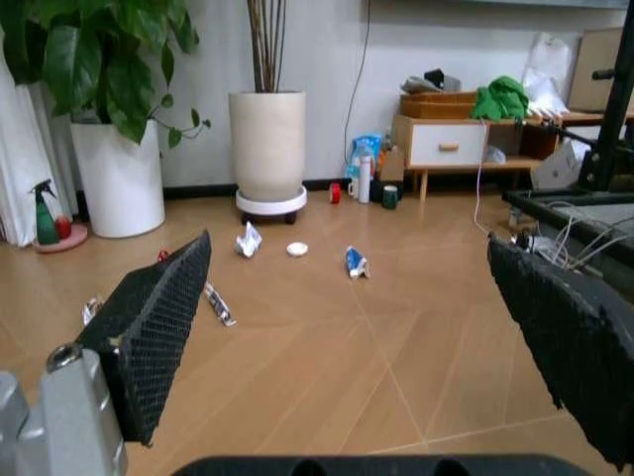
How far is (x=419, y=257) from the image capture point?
1.415 m

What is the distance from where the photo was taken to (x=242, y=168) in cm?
162.5

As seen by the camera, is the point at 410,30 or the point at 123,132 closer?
the point at 123,132

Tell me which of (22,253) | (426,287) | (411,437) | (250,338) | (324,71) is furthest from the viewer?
(324,71)

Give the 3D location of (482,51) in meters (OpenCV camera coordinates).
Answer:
(1.165, -0.968, 2.147)

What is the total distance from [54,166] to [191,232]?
722 mm

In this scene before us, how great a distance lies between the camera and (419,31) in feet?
6.722

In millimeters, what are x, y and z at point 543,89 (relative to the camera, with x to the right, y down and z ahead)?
(1602, -781, 2170)

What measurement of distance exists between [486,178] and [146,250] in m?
2.255

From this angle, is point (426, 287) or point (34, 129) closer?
point (426, 287)

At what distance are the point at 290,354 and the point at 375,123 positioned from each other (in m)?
1.559

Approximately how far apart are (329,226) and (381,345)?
79.4 cm

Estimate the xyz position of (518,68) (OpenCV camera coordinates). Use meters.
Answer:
(1.456, -0.906, 2.214)

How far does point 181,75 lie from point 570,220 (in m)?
2.068

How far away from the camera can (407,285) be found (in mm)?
1232

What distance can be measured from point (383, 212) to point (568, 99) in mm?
1759

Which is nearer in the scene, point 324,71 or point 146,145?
point 146,145

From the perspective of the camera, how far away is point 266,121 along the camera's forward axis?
151.5 centimetres

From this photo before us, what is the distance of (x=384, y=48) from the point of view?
6.674ft

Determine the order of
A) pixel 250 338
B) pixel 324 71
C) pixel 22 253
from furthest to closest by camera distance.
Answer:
pixel 324 71
pixel 22 253
pixel 250 338

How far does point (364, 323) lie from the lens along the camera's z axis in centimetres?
103.8

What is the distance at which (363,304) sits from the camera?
112.6 centimetres

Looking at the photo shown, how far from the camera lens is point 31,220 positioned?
146.6 centimetres
